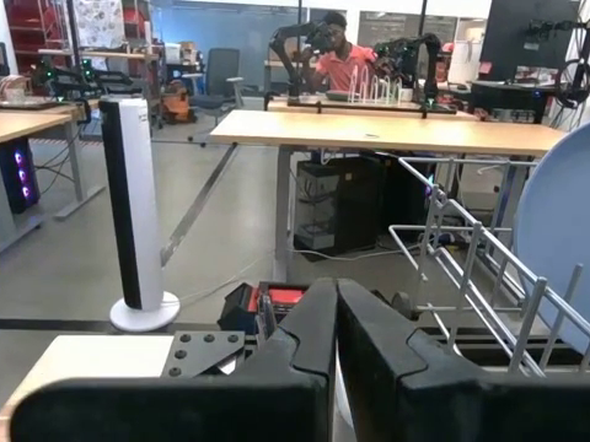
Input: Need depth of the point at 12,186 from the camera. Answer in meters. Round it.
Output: Looks like 2.56 m.
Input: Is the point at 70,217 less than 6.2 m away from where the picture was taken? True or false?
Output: True.
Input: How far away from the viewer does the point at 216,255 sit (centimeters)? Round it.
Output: Somewhere near 225 cm.
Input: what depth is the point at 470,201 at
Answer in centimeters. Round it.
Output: The point at 470,201 sits about 295 cm away.
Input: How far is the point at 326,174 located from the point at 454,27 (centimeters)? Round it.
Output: Approximately 226 cm.
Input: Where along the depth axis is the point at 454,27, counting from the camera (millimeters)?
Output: 3375 mm, roughly.
